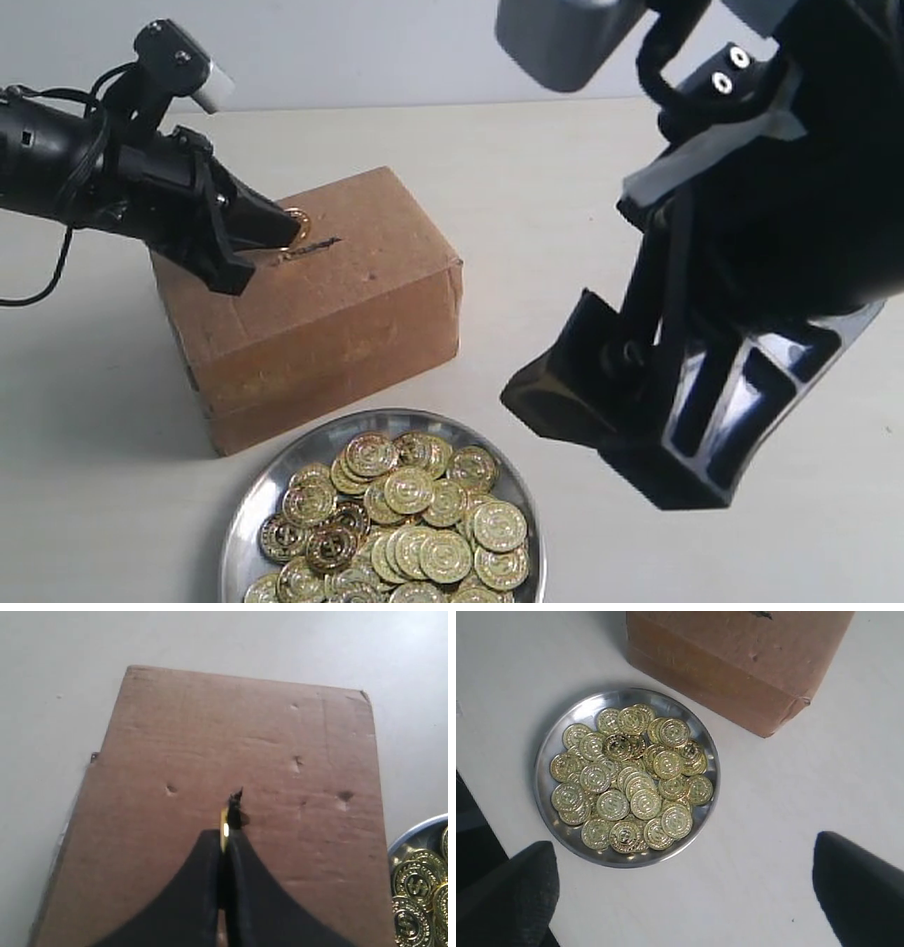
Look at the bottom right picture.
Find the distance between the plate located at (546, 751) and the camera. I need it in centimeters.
around 39 cm
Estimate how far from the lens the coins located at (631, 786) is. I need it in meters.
around 0.38 m
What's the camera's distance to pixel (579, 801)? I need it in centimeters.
around 37 cm
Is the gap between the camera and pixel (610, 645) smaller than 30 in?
yes
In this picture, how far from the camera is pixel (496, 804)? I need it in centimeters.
around 37 cm
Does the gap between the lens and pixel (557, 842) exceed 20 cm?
yes
